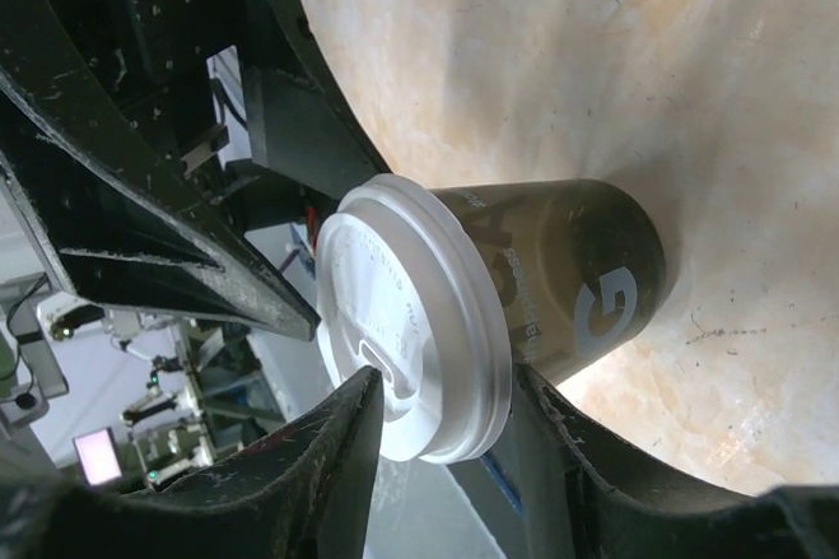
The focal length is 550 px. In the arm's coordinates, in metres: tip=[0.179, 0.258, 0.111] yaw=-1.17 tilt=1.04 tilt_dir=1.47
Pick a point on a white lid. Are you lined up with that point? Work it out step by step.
White lid: pixel (410, 308)
Going straight down, the gripper lands at: (549, 341)
Gap right in the image ≈ -0.004 m
Gap up in the image ≈ 0.022 m
Image right, in the arm's axes = (cos(yaw), sin(yaw)) = (cos(-1.17), sin(-1.17)) = (0.390, -0.921)
Image up, in the arm's axes = (-sin(yaw), cos(yaw)) = (0.921, 0.390)
Move = gap right × image right + gap up × image up = -0.004 × (0.390, -0.921) + 0.022 × (0.921, 0.390) = (0.019, 0.012) m
New position = tip + move = (0.179, 0.258) + (0.019, 0.012) = (0.198, 0.270) m
Length of the move = √(0.019² + 0.012²) = 0.022 m
Lined up (within 0.02 m)? 0.022 ≥ 0.02, so no
